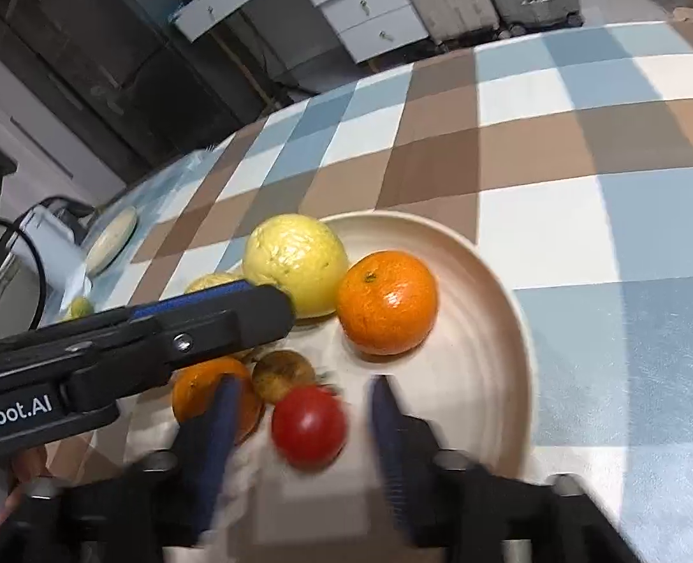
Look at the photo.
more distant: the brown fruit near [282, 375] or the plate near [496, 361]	brown fruit
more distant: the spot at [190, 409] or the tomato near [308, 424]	spot at [190, 409]
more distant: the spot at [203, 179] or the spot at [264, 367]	spot at [203, 179]
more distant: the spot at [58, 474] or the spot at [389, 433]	spot at [58, 474]
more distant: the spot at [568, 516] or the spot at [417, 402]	spot at [417, 402]
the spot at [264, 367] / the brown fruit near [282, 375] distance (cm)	1.0
